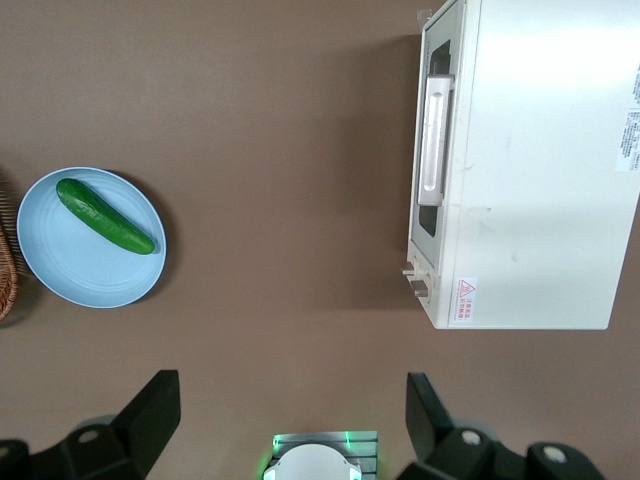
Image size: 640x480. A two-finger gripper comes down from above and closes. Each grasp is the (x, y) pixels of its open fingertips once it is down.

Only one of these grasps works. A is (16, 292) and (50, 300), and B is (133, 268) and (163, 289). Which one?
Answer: B

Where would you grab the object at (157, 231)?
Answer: [[34, 178], [57, 203]]

